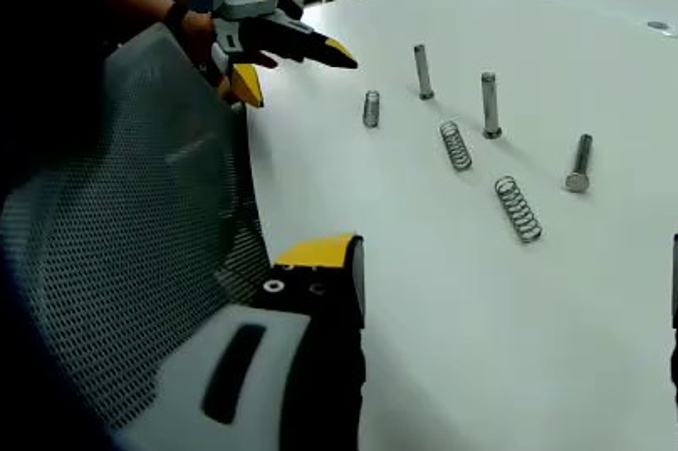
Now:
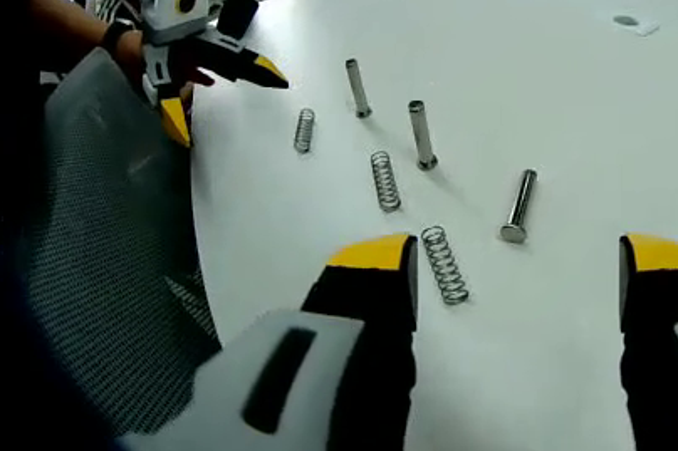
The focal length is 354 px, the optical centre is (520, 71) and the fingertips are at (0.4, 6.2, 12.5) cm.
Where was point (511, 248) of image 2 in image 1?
[574, 197]
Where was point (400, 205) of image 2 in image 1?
[471, 165]
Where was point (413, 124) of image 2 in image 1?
[483, 97]
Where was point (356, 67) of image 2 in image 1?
[423, 52]
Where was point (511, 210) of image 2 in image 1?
[573, 164]
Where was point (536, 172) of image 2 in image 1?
[591, 137]
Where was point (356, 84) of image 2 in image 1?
[423, 67]
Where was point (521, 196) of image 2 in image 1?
[581, 153]
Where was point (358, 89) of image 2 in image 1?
[424, 72]
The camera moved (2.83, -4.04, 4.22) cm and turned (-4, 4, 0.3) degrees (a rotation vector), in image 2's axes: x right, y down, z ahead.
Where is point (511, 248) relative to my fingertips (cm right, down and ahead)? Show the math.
In image 1: (574, 197)
Lens distortion: too large to triangulate
Depth ≈ 20.6 cm
Right of the camera ≈ -0.6 cm
Down from the camera ≈ 11.3 cm
From the fingertips = (right, down, depth) - fingertips = (-0.6, 11.3, 20.6) - (0.4, 6.2, 12.5) = (-1.0, 5.1, 8.1) cm
Between the fingers? no
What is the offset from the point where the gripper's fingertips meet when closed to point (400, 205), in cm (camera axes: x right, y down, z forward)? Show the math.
In image 1: (471, 165)
Lens distortion: too large to triangulate
Depth ≈ 23.3 cm
Right of the camera ≈ -8.7 cm
Down from the camera ≈ 9.7 cm
From the fingertips = (right, down, depth) - fingertips = (-8.7, 9.7, 23.3) - (0.4, 6.2, 12.5) = (-9.1, 3.5, 10.8) cm
Between the fingers? no
